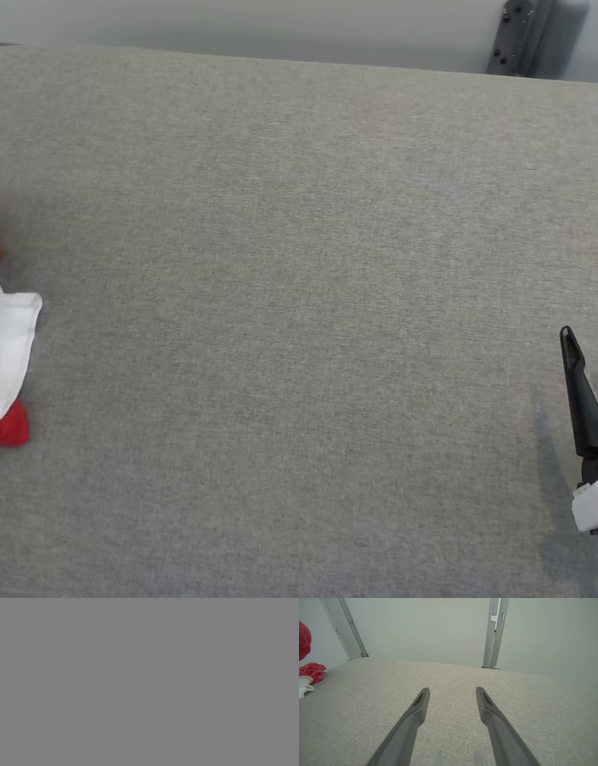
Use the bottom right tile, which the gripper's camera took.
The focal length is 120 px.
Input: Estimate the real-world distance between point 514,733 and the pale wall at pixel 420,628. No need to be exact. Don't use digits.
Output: seven hundred forty millimetres
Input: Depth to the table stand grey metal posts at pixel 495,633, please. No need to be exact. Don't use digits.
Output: five hundred sixty-four millimetres
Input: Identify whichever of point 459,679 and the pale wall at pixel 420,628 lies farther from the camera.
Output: the pale wall at pixel 420,628
